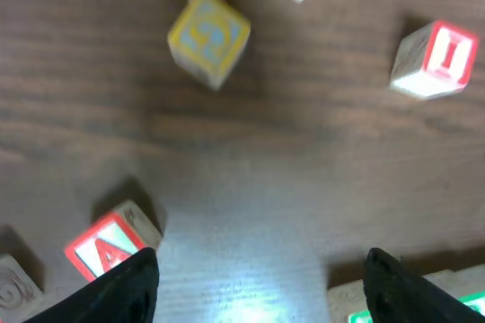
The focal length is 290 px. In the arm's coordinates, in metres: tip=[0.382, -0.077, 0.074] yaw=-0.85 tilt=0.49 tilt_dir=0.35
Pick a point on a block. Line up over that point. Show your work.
Block: at (209, 31)
Where the gripper would land: (231, 218)
Gap right in the picture ≈ -0.015 m
Gap up in the picture ≈ 0.096 m
Picture right, in the arm's axes = (cos(yaw), sin(yaw)) = (cos(-0.85), sin(-0.85)) = (0.660, -0.751)
Picture up, in the arm's axes = (-sin(yaw), cos(yaw)) = (0.751, 0.660)
Move = gap right × picture right + gap up × picture up = -0.015 × (0.660, -0.751) + 0.096 × (0.751, 0.660) = (0.062, 0.075) m
Target = tip + move = (0.382, -0.077) + (0.062, 0.075) = (0.444, -0.002) m
Length of the move = √(0.062² + 0.075²) = 0.097 m
Lined up already (within 0.02 m)? 0.097 ≥ 0.02, so no
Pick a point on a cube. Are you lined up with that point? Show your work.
Cube: at (124, 232)
Where the gripper would land: (231, 218)
Gap right in the picture ≈ -0.053 m
Gap up in the picture ≈ 0.000 m
Picture right, in the arm's axes = (cos(yaw), sin(yaw)) = (cos(-0.85), sin(-0.85)) = (0.660, -0.751)
Picture up, in the arm's axes = (-sin(yaw), cos(yaw)) = (0.751, 0.660)
Move = gap right × picture right + gap up × picture up = -0.053 × (0.660, -0.751) + 0.000 × (0.751, 0.660) = (-0.035, 0.040) m
Target = tip + move = (0.382, -0.077) + (-0.035, 0.040) = (0.347, -0.037) m
Length of the move = √((-0.035)² + 0.040²) = 0.053 m
Lined up (within 0.02 m)? 0.053 ≥ 0.02, so no
